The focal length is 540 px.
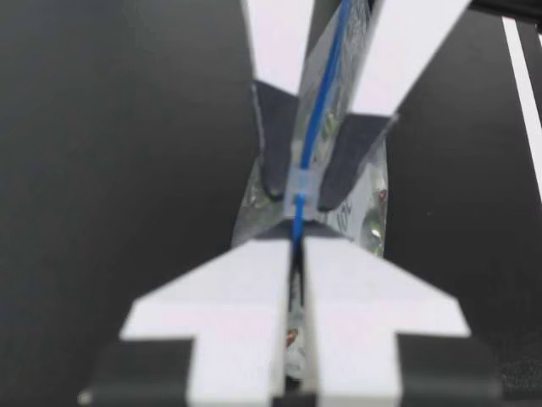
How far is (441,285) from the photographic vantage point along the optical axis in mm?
295

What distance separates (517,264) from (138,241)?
0.215m

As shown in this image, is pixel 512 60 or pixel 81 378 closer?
pixel 81 378

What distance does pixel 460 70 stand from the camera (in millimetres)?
417

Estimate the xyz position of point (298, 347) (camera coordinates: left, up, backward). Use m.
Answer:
(-0.005, -0.068, -0.249)

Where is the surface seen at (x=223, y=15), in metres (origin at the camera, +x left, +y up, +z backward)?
(0.054, 0.156, -0.455)

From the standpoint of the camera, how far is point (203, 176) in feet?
1.110

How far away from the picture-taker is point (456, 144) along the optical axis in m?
0.365

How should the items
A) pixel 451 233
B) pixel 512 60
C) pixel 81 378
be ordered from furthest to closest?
pixel 512 60 → pixel 451 233 → pixel 81 378

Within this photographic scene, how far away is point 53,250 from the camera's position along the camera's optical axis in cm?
30.0

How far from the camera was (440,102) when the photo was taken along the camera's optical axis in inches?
15.44

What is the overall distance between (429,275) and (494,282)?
36 millimetres

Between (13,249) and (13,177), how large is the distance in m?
0.056

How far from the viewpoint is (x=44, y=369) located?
0.257 m

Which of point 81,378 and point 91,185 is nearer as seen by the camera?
point 81,378

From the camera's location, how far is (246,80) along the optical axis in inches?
15.75

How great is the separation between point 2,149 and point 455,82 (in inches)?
12.61

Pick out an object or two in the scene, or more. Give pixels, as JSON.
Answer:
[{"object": "small pale slider", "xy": [304, 181]}]
